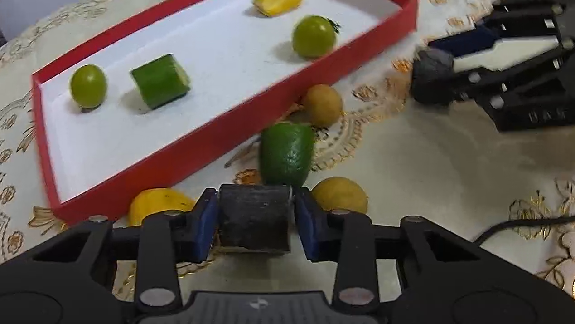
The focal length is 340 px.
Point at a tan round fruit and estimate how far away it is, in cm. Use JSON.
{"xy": [322, 101], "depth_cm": 20.7}
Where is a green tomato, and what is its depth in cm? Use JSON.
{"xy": [88, 85], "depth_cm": 24.7}
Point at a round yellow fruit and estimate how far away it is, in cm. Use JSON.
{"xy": [151, 202], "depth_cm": 16.4}
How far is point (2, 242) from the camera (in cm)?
17.9
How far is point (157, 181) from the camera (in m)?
0.183
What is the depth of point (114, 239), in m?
0.089
